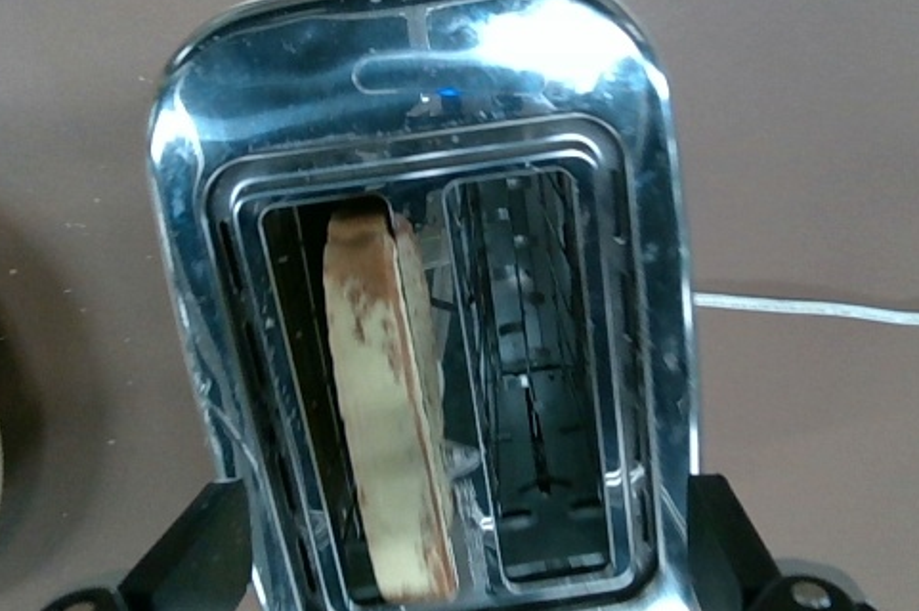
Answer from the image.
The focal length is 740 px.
Give your best guess for how wide the toast located at (x=392, y=407) is. Reply in plain English. Answer: In reality, the toast located at (x=392, y=407) is 26 mm wide.
From end to end, how long is the toast located at (x=392, y=407)? Reply in plain English. Answer: The true length of the toast located at (x=392, y=407), not its pixel size, is 109 mm.
What's the distance to the toast located at (x=392, y=407) from the camera position? Reply in plain English. Answer: The toast located at (x=392, y=407) appears at a camera distance of 194 mm.
